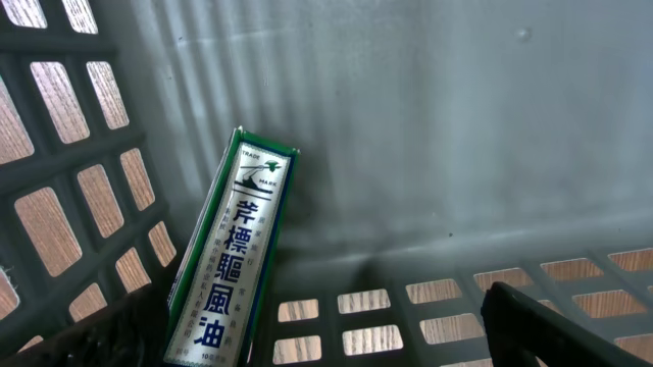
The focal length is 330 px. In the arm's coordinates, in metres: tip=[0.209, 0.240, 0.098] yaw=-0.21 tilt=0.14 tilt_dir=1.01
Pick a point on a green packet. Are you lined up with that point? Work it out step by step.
Green packet: at (218, 285)
Going straight down, the gripper lands at: (318, 199)
Gap right in the image ≈ -0.037 m
Gap up in the image ≈ -0.013 m
Image right, in the arm's axes = (cos(yaw), sin(yaw)) = (cos(-0.21), sin(-0.21)) = (0.978, -0.208)
Image up, in the arm's axes = (-sin(yaw), cos(yaw)) = (0.208, 0.978)
Move = gap right × image right + gap up × image up = -0.037 × (0.978, -0.208) + (-0.013) × (0.208, 0.978) = (-0.039, -0.005) m
Goal = tip + move = (0.209, 0.240) + (-0.039, -0.005) = (0.170, 0.235) m
Length of the move = √((-0.039)² + (-0.005)²) = 0.039 m
Lined up (within 0.02 m)? 0.039 ≥ 0.02, so no
